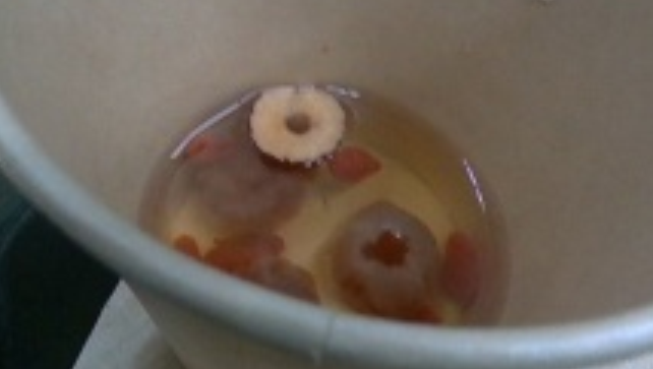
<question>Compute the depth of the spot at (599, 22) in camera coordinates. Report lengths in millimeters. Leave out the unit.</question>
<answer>83</answer>
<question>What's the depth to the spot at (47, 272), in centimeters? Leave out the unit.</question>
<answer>7.1</answer>
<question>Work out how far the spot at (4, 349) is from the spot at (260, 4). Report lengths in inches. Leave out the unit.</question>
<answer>2.3</answer>
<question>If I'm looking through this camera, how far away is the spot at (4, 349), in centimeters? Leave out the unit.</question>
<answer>6.5</answer>
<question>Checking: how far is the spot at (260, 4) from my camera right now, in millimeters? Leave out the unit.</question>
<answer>97</answer>
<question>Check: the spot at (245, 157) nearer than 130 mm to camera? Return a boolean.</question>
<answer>true</answer>
